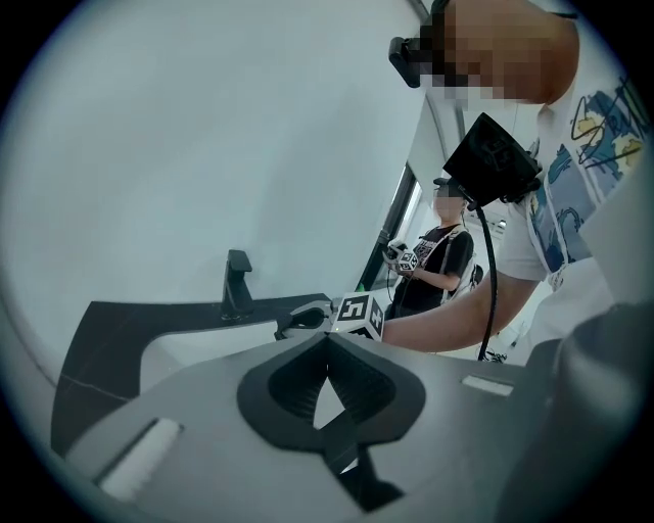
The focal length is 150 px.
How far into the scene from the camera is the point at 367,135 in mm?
487

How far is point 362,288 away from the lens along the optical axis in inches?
49.70

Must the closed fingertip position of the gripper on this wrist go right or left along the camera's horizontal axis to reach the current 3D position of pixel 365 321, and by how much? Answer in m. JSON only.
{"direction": "right", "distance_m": 0.048}

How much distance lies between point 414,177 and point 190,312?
6.210 feet

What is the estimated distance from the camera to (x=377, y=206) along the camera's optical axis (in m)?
0.712

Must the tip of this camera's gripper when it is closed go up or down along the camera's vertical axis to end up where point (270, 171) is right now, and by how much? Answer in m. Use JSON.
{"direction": "up", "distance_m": 0.283}

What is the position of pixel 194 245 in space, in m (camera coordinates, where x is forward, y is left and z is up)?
(0.304, 0.321, 0.034)

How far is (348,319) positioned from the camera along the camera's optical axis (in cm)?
23.8

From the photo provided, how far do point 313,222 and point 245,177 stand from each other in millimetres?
252

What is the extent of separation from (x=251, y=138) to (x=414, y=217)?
1.848 m

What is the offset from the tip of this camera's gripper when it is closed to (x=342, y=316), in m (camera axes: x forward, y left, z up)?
(0.141, -0.017, -0.042)

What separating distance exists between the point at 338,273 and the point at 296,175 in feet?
1.521

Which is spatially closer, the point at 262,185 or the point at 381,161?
the point at 262,185

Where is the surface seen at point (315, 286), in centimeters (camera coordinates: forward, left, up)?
(65.2, 5.5, -11.4)

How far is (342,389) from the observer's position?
3.29 inches

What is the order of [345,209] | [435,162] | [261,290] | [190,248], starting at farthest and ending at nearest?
[435,162]
[345,209]
[261,290]
[190,248]

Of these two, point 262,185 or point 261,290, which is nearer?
point 262,185

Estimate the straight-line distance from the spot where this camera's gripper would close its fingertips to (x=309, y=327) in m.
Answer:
0.209

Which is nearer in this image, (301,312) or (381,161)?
(301,312)

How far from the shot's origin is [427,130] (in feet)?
3.855

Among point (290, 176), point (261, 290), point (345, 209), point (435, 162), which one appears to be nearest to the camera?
point (290, 176)

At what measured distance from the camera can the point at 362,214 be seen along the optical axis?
66.1 cm

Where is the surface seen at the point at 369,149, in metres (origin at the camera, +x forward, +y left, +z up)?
(0.525, -0.164, 0.438)

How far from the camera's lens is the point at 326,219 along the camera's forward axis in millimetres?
541

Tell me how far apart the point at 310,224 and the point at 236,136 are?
32.6cm

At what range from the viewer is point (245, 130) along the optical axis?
0.883 ft

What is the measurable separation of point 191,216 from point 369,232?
70.3cm
